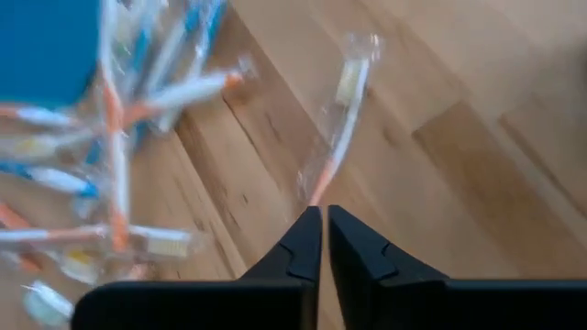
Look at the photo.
The distance from the surface at (283, 242) to the surface at (257, 38) is 18.6cm.
The camera is separated from the surface at (127, 271) by 20.1cm.
Along the camera's viewing axis, the surface at (163, 72) is 22.3cm out.
